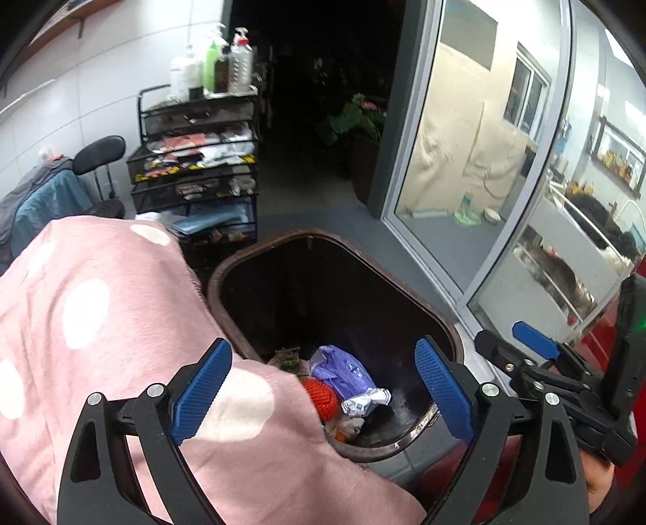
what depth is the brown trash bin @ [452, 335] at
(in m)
The depth is 0.258 m.
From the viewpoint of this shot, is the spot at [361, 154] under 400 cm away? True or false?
true
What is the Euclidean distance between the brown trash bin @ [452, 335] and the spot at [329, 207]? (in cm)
It comes to 159.1 cm.
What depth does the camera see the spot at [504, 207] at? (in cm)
About 201.0 cm from the camera.
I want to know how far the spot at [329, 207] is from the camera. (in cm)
175.3 cm, roughly.
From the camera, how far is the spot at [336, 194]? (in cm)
I'd estimate 193.4 cm.
